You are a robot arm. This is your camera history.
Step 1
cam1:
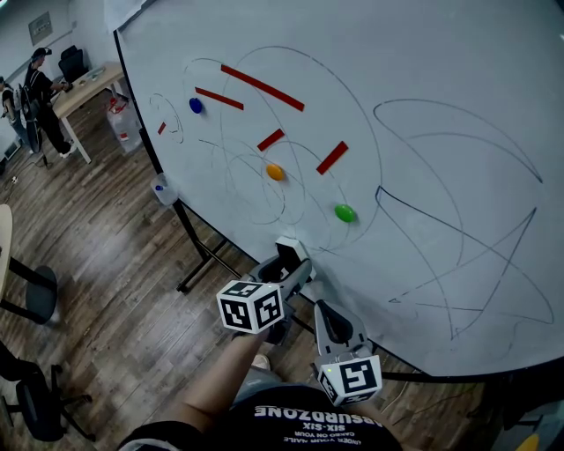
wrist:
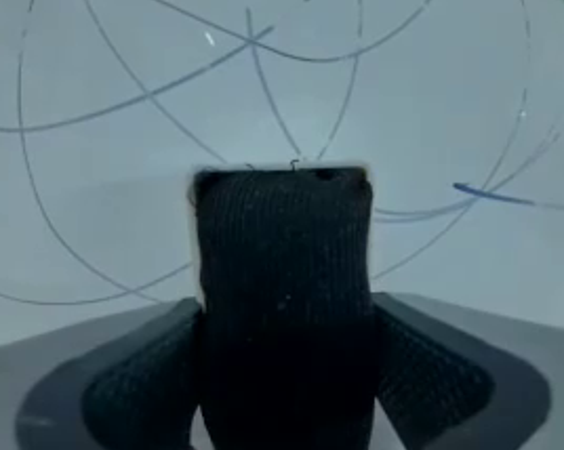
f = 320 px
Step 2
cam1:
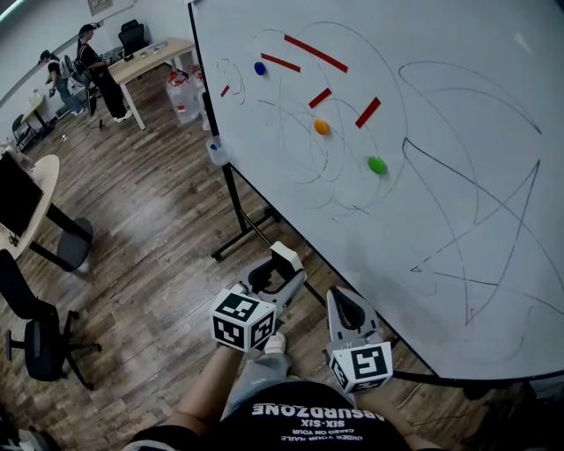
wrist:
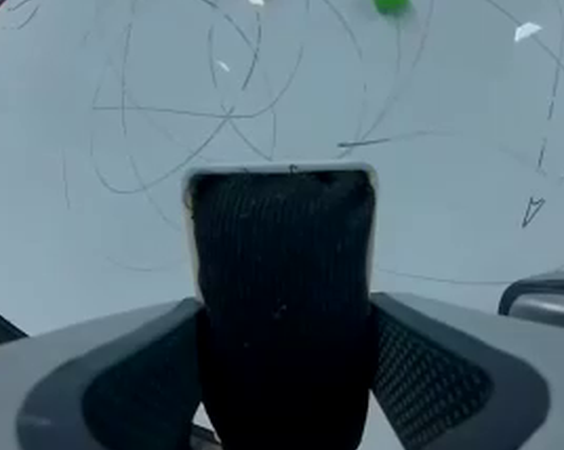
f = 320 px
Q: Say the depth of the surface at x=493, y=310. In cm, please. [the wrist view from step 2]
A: around 26.2 cm
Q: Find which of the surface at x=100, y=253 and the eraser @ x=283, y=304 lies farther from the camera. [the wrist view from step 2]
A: the surface at x=100, y=253
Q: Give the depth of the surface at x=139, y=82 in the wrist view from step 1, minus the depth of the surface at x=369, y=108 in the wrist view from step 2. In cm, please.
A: -13.3 cm
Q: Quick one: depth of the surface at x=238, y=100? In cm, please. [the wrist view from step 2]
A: around 24.5 cm
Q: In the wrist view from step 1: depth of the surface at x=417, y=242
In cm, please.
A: around 11.9 cm
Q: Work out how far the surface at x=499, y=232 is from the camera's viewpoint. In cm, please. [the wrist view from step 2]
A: around 24.5 cm
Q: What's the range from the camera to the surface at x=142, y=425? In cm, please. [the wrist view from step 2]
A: around 8.0 cm
